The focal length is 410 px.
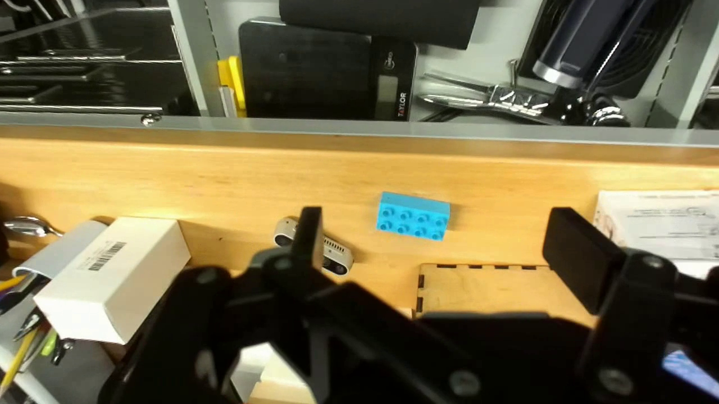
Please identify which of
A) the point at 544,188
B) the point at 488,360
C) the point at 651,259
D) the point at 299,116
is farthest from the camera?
the point at 299,116

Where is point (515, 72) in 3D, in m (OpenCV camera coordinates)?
(0.173, -0.147, 0.463)

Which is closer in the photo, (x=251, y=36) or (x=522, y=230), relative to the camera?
(x=522, y=230)

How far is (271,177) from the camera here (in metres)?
0.413

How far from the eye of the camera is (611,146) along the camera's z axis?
0.376 metres

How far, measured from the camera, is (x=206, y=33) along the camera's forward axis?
48.8 cm

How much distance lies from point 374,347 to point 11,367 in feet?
1.859

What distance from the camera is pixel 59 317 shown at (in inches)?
15.38

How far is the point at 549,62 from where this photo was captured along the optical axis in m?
0.382

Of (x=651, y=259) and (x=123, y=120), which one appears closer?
(x=651, y=259)

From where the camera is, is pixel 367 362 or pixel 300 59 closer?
pixel 367 362

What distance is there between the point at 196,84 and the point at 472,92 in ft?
1.050

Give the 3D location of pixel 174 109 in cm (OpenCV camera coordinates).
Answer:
(-22.6, -11.5, 49.9)

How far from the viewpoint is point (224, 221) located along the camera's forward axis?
459mm

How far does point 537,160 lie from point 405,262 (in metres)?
0.176

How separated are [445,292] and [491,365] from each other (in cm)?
35.0

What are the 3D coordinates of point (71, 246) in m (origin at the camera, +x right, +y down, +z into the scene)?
(-0.317, 0.046, 0.451)

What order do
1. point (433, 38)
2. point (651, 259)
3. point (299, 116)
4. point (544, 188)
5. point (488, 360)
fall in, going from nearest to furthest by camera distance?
point (488, 360)
point (651, 259)
point (544, 188)
point (433, 38)
point (299, 116)

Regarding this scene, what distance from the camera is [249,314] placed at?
11.2 centimetres

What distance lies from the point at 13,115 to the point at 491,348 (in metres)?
0.639

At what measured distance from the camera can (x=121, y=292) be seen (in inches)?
15.32

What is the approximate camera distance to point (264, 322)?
4.52 inches

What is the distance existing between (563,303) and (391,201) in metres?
0.196
